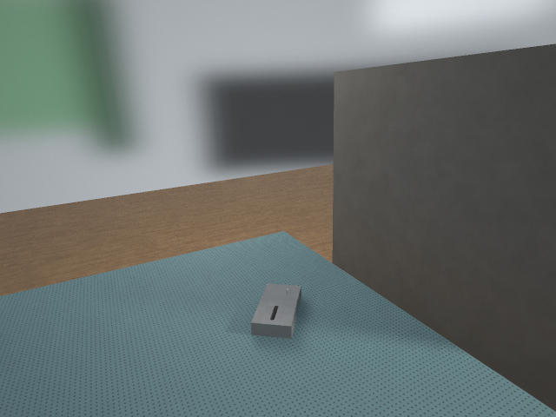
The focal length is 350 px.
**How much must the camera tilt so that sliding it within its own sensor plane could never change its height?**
72 deg

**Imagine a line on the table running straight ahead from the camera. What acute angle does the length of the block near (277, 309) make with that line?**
12 deg

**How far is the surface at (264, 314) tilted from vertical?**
90 deg

